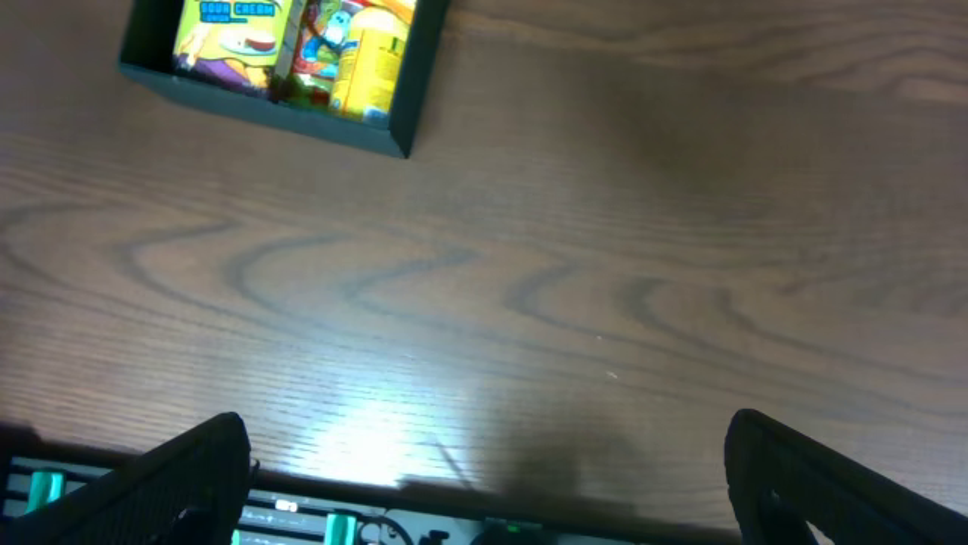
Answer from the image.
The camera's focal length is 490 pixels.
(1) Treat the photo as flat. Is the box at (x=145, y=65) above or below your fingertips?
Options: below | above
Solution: above
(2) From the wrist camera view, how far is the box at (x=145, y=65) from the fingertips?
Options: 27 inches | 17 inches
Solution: 17 inches
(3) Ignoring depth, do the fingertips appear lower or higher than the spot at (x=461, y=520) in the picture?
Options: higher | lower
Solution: higher
